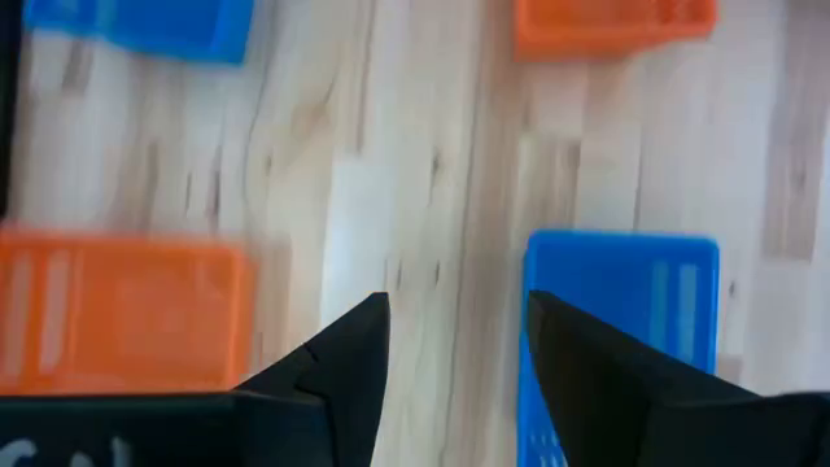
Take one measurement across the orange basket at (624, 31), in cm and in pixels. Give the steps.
Physical size ≈ 10.7 cm
Opposite edges: (515, 29), (712, 29)
Size in pixels = 712 − 515 = 197 px
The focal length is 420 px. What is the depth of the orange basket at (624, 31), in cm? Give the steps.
Distance = focal length × physical size ÷ size in pixels = 420 × 10.7 ÷ 197 = 22.8 cm
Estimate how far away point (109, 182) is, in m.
0.298
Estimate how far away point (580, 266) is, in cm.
29.5
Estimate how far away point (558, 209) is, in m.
0.302
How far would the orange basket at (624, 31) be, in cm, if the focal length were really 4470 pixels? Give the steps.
Distance = focal length × physical size ÷ size in pixels = 4470 × 10.7 ÷ 197 = 242.8 cm
